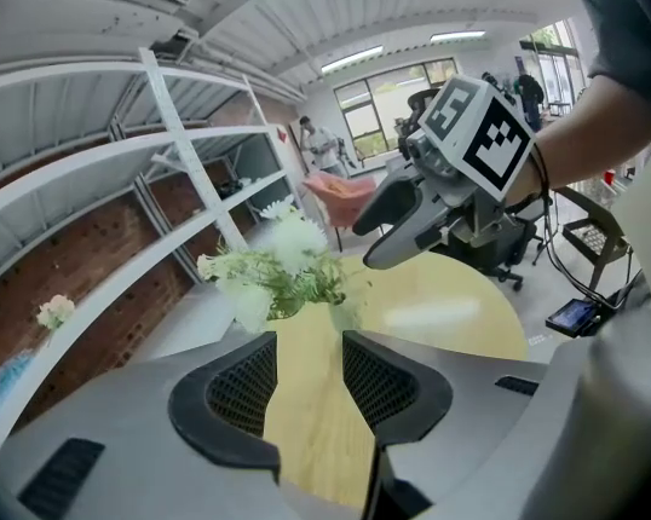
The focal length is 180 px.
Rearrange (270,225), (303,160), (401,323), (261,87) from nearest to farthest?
(401,323)
(270,225)
(261,87)
(303,160)

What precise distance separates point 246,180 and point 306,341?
154.8 centimetres

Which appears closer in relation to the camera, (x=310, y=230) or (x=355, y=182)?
(x=310, y=230)

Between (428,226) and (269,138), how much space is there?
1775 millimetres

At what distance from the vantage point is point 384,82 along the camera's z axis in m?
3.61

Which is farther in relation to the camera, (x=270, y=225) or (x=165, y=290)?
(x=270, y=225)

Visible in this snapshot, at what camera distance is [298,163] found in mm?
1990

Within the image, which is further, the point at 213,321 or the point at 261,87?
the point at 261,87

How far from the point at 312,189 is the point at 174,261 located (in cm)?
137.3

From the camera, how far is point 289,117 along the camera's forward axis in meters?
3.72

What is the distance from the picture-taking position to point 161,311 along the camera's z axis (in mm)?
953

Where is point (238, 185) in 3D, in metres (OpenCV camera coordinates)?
(-0.616, -0.532, 1.154)

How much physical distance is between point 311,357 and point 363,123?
585.7 cm

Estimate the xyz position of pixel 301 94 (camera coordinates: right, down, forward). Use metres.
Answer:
(-0.476, -3.948, 3.361)

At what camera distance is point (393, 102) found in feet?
12.76

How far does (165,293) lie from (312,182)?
5.305 ft

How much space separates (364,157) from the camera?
4929mm

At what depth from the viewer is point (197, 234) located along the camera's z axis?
52.01 inches

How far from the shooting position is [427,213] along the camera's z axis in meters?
0.15

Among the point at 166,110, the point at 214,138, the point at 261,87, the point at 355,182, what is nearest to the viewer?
the point at 166,110

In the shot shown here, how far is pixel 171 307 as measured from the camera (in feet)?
3.35

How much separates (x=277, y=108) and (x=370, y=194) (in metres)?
3.45

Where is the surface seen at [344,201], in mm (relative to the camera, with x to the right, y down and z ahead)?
(185, -557, 1688)
